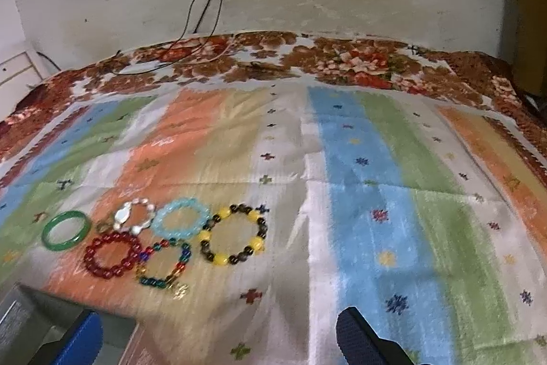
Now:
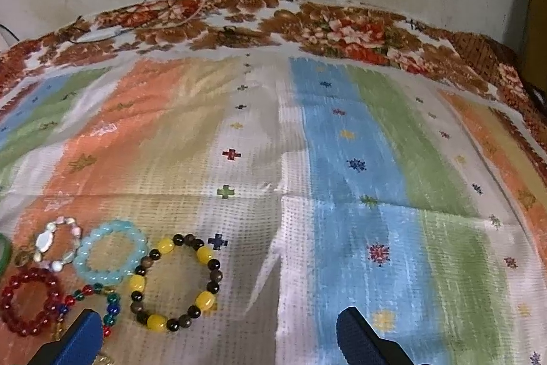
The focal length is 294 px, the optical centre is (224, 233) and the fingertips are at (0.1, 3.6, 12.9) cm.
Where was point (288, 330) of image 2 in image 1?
[317, 259]
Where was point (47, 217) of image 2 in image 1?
[122, 200]
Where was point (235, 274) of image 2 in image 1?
[277, 227]
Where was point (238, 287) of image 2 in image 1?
[279, 235]
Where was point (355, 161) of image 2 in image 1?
[360, 159]
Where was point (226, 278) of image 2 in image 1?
[270, 230]
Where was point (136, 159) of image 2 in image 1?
[193, 161]
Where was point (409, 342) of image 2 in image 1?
[409, 274]
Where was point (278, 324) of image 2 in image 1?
[309, 255]
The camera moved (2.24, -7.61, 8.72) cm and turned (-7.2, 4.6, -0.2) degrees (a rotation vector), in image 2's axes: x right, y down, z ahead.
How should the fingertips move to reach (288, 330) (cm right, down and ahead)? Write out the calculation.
Same point in image 1: (317, 259)
Lens distortion: small
Without the rotation = (317, 259) rotated by (7.2, -4.6, 0.2) degrees = (291, 222)
Disparity in y = 222 - 330 = -108 px
Pixels from centre = 222 - 233 = -11 px
Depth = (focal length * move down - pixels from centre * move ahead) / disparity = (294 * (-7.61) - (-11) * 8.72) / (-108) = (-2237.34 - (-95.92)) / (-108) = -2141.42 / (-108) = 19.8 cm
Right of the camera: about 4.6 cm
Down from the camera: about 6.9 cm
Offset = (right, down, depth) - fingertips = (4.6, 6.9, 19.8) - (0.1, 3.6, 12.9) = (4.5, 3.3, 6.9) cm
Would closing now pinch that exact spot? no
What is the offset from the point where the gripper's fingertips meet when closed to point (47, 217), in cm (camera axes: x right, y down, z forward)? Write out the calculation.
Same point in image 1: (122, 200)
Lens distortion: noticeable, but triangulation still works here
Without the rotation = (122, 200) rotated by (7.2, -4.6, 0.2) degrees = (92, 160)
Disparity in y = 160 - 217 = -57 px
Pixels from centre = 160 - 233 = -73 px
Depth = (focal length * move down - pixels from centre * move ahead) / disparity = (294 * (-7.61) - (-73) * 8.72) / (-57) = (-2237.34 - (-636.56)) / (-57) = -1600.78 / (-57) = 28.1 cm
Right of the camera: about -19.5 cm
Down from the camera: about -1.8 cm
Offset = (right, down, depth) - fingertips = (-19.5, -1.8, 28.1) - (0.1, 3.6, 12.9) = (-19.6, -5.4, 15.2) cm
Would closing now pinch that exact spot? no
